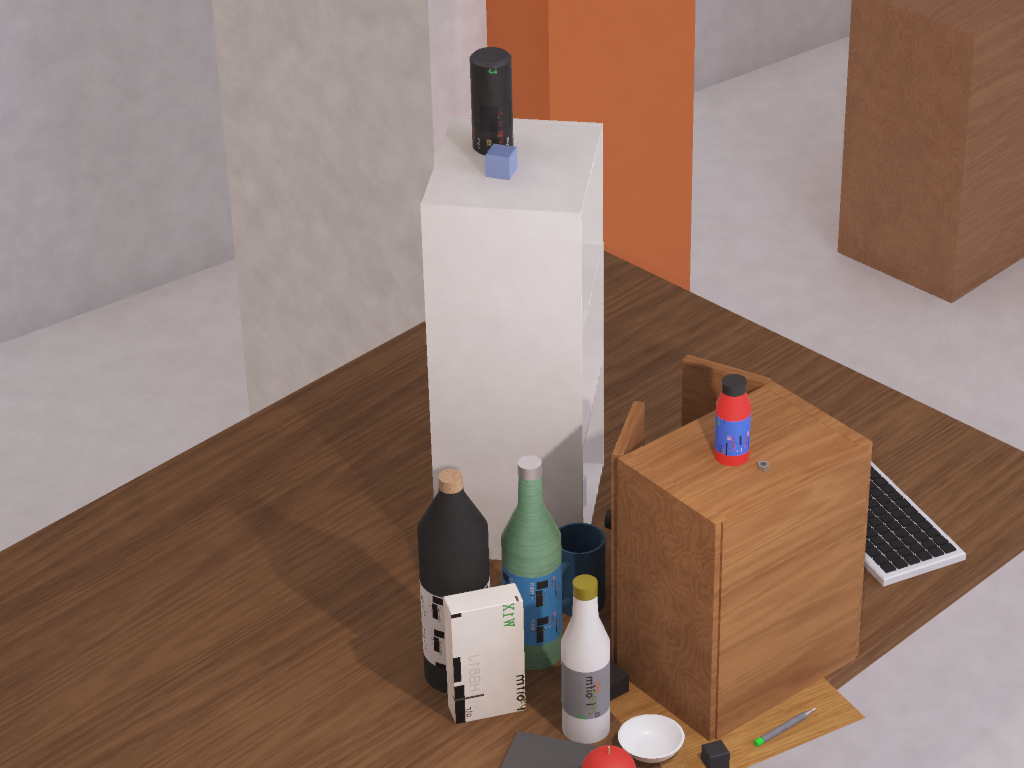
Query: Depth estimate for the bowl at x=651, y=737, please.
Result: 3.31 m
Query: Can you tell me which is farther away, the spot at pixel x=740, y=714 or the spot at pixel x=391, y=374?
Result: the spot at pixel x=391, y=374
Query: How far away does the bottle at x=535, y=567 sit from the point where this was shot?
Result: 3.33 m
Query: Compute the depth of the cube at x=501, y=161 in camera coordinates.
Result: 3.36 m
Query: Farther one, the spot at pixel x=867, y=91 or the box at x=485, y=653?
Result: the spot at pixel x=867, y=91
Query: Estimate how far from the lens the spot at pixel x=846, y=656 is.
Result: 3.41 m
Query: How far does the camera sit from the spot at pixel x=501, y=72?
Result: 3.36 m
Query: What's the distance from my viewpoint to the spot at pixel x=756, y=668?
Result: 3.29 m
